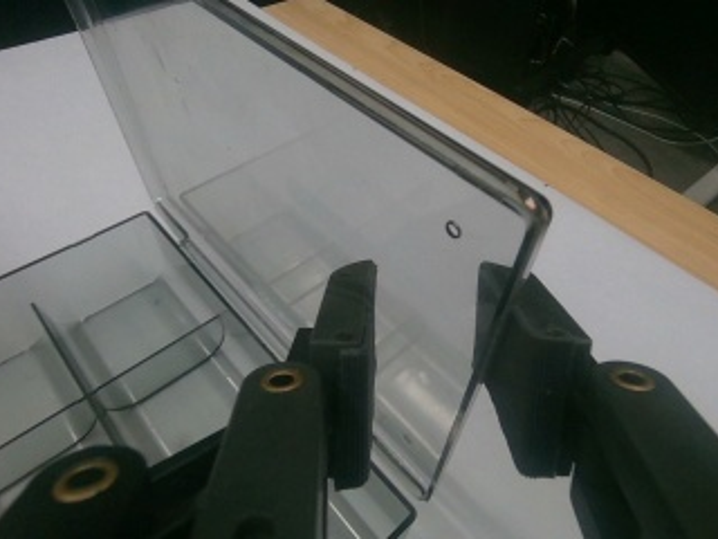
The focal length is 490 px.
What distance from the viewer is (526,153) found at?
382 millimetres

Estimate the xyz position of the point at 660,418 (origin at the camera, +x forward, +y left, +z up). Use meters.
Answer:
(0.059, -0.038, -0.019)

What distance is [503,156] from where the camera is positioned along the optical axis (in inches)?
14.90

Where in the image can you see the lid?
(328, 189)

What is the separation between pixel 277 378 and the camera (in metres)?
0.069

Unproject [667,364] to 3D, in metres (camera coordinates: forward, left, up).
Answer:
(0.241, -0.157, -0.049)

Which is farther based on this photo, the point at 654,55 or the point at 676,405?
the point at 654,55

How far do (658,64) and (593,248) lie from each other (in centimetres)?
177.1

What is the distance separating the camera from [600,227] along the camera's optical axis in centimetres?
30.5

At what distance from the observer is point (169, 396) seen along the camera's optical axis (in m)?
0.221

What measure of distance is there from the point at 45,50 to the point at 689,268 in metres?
0.533

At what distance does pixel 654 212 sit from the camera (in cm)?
34.4

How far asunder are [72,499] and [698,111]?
6.742ft

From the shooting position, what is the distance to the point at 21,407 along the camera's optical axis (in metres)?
0.216

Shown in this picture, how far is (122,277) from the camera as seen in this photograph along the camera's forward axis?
24.6 centimetres

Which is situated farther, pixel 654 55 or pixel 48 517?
pixel 654 55

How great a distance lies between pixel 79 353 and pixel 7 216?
0.119 meters

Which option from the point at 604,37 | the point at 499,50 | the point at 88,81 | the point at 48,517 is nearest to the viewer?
the point at 48,517
